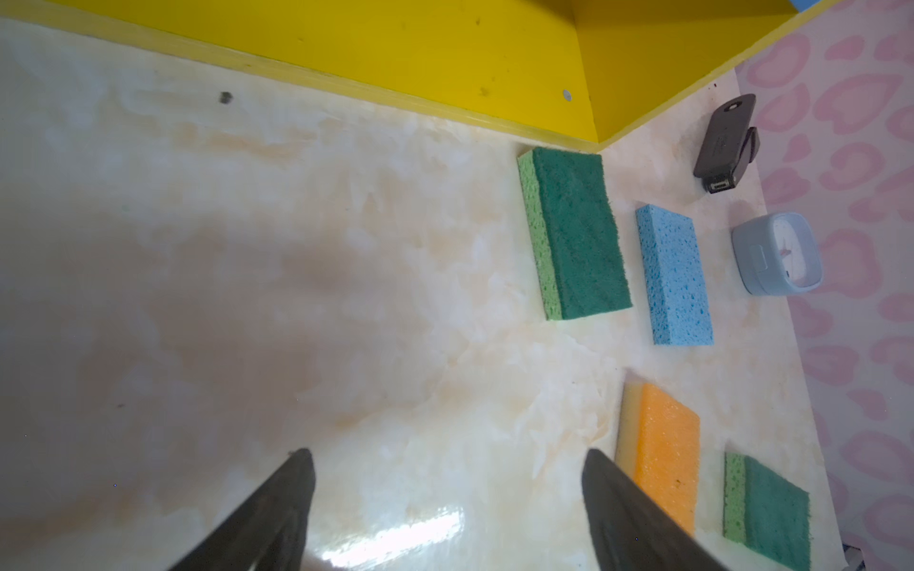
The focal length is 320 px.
Q: Sideways distance, fingertips to the orange sponge @ <658, 447>, in inches?
A: Right 6.1 in
Q: How do I get my jaws over to the dark green sponge @ <569, 215>? Need all three directions. Give it in inches.
A: Right 3.6 in, up 1.1 in, forward 6.4 in
Q: How much more forward travel do the fingers need to be level with the orange sponge @ <658, 447>, in inches?
A: 3.6 in
